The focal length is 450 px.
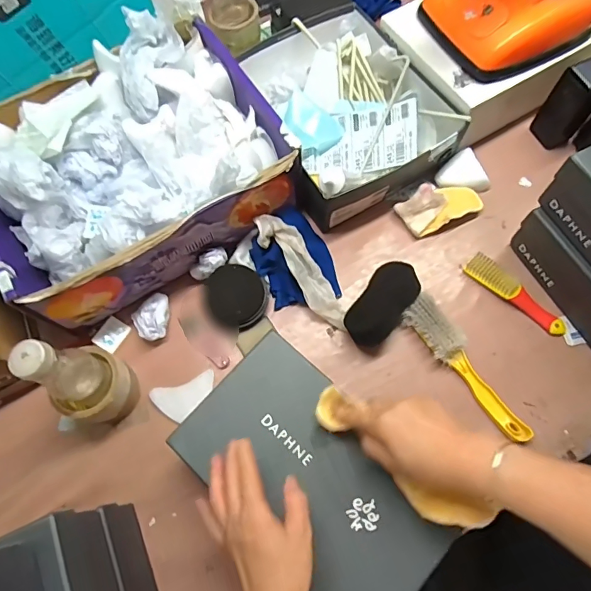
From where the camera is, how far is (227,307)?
0.65m

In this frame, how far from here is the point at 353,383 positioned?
62.8cm

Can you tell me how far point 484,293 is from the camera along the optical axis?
0.65m

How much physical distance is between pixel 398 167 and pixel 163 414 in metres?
0.50

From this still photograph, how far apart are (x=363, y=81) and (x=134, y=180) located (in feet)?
1.31

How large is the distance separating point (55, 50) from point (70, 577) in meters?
0.65

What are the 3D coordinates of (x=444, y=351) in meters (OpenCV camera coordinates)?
(0.199, 0.075, 0.602)

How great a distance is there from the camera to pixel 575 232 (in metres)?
0.56

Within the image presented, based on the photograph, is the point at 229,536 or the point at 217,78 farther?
the point at 217,78

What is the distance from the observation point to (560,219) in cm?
57.6

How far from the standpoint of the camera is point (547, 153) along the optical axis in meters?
0.74

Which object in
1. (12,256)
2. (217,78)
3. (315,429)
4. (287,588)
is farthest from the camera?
(217,78)

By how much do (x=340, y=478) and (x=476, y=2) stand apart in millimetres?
654

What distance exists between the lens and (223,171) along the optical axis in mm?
556

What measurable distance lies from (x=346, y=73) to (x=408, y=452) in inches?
23.83

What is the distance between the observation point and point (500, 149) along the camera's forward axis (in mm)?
738

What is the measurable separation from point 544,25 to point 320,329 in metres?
0.52

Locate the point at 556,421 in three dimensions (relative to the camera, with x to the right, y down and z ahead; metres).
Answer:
(0.340, 0.165, 0.586)

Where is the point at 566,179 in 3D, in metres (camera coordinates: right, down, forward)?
(0.323, -0.138, 0.535)

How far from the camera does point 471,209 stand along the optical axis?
68.3cm

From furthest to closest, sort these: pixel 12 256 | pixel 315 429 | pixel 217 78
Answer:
pixel 217 78 > pixel 12 256 > pixel 315 429

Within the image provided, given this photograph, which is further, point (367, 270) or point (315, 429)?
point (367, 270)
